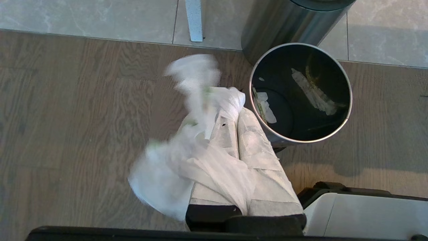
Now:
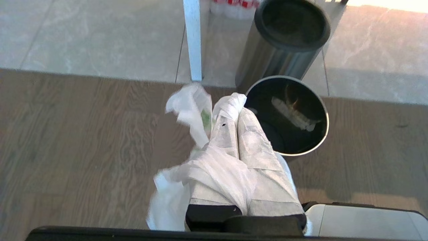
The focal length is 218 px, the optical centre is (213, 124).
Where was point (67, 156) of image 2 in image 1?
[58, 129]
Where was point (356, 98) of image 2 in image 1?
[380, 62]
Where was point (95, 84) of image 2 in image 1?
[81, 46]
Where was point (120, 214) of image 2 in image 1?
[120, 188]
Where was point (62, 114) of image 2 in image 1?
[47, 82]
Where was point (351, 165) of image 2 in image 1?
[364, 139]
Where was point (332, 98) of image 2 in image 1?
[352, 62]
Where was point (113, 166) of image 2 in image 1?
[108, 139]
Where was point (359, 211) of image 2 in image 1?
[374, 200]
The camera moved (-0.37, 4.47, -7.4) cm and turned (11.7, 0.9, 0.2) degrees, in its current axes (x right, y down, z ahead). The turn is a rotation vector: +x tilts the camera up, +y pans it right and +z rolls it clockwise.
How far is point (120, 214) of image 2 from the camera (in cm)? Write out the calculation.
Match in image 1: (120, 188)
Lens distortion: small
Corrected for the turn = (120, 188) rotated by (-11.7, -0.9, -0.2) degrees = (108, 241)
Disparity in y = 241 - 214 = 27 px
Pixels from centre = 241 - 124 = 117 px
Depth = (focal length · move down - pixels from centre · move ahead) / disparity = (218 · 4.47 - 117 · (-7.4)) / 27 = (974.46 - (-865.8)) / 27 = 1840.26 / 27 = 68.2 cm
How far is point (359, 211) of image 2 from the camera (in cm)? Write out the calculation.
Match in image 1: (374, 200)
Lens distortion: small
Corrected for the turn = (374, 200) rotated by (-11.7, -0.9, -0.2) degrees = (385, 253)
Disparity in y = 253 - 211 = 42 px
Pixels from centre = 253 - 124 = 129 px
Depth = (focal length · move down - pixels from centre · move ahead) / disparity = (218 · 4.47 - 129 · (-7.4)) / 42 = (974.46 - (-954.6)) / 42 = 1929.06 / 42 = 45.9 cm
